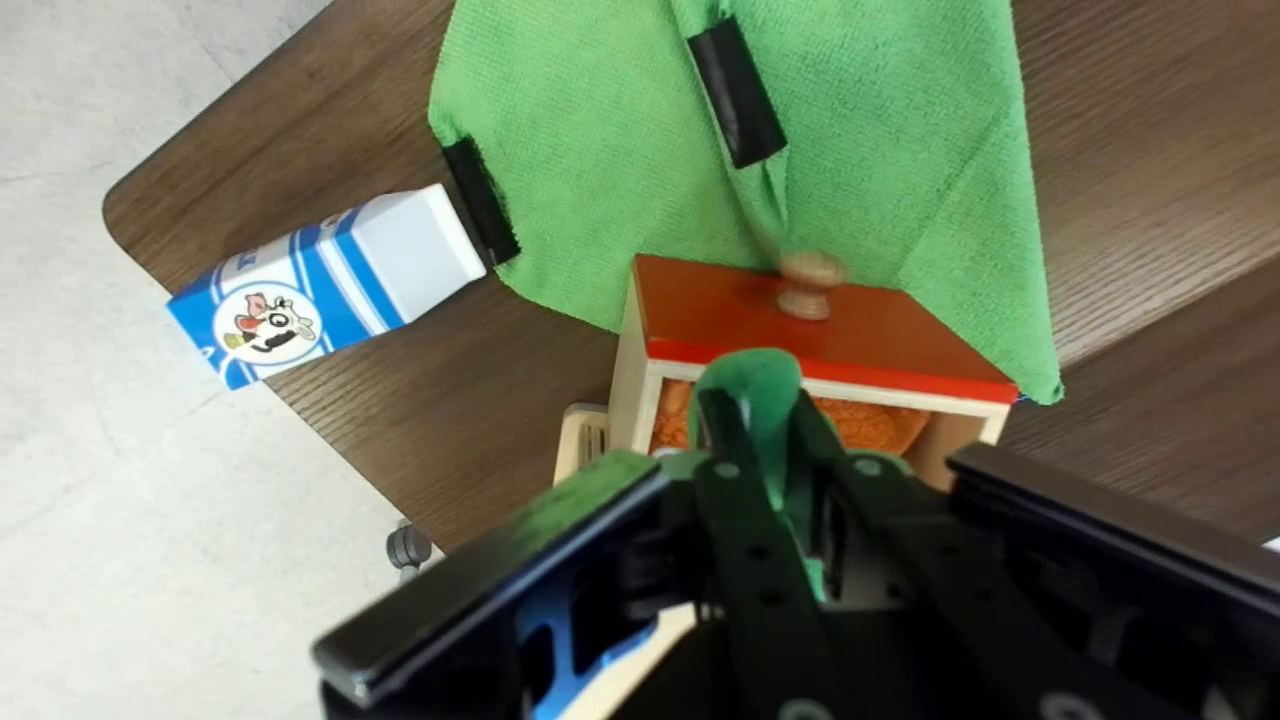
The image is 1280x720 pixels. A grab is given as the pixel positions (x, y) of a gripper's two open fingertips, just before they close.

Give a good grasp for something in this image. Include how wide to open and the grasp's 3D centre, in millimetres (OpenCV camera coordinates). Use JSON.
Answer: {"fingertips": [[296, 194], [384, 338]], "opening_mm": 63, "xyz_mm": [-115, -36, 284]}

